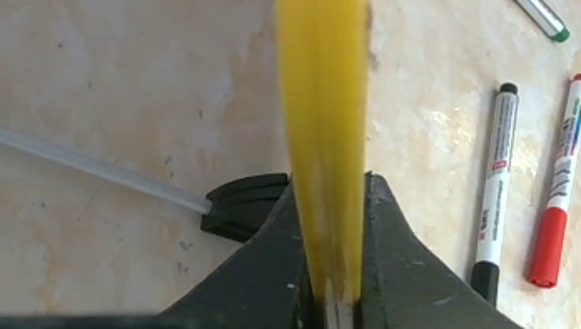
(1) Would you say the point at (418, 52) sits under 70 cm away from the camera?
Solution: yes
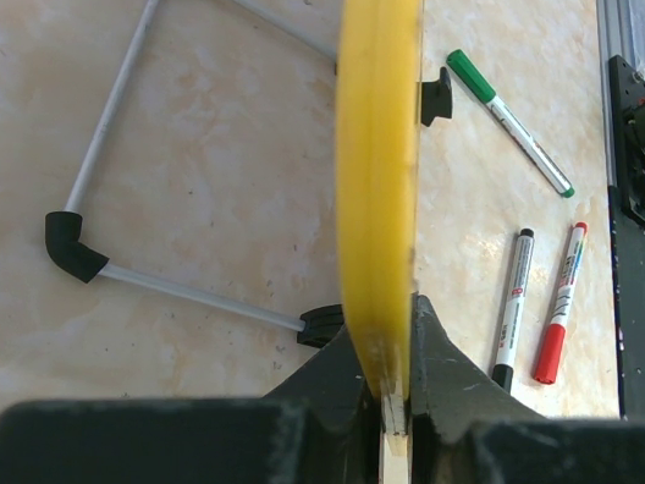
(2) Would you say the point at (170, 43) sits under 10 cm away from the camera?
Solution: no
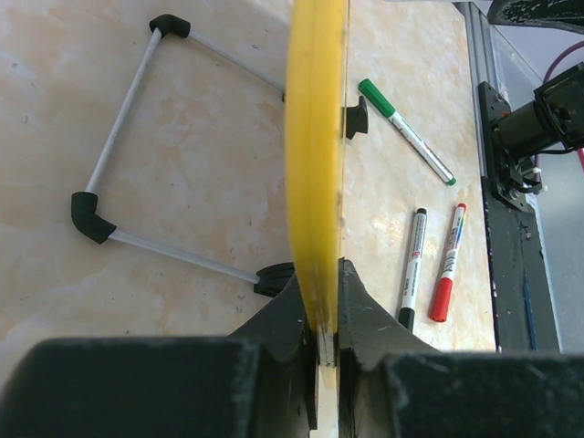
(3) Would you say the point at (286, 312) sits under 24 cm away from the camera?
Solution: yes
